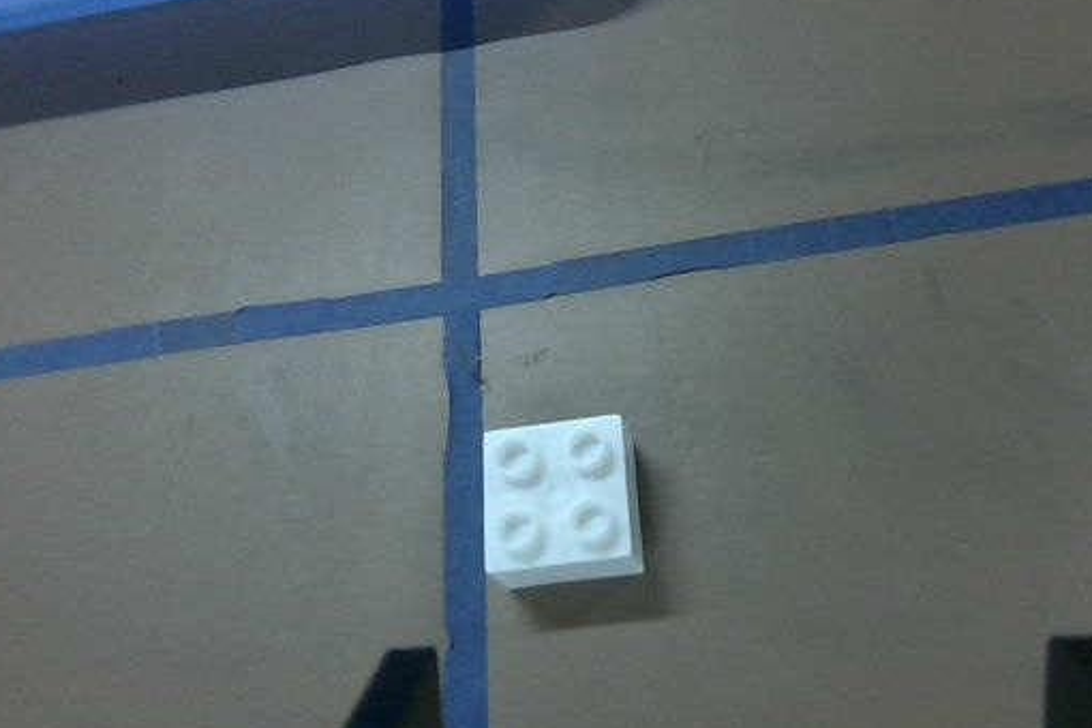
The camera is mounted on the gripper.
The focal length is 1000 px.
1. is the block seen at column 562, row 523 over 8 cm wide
nope
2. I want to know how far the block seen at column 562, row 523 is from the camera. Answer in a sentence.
The camera is separated from the block seen at column 562, row 523 by 21.3 cm.
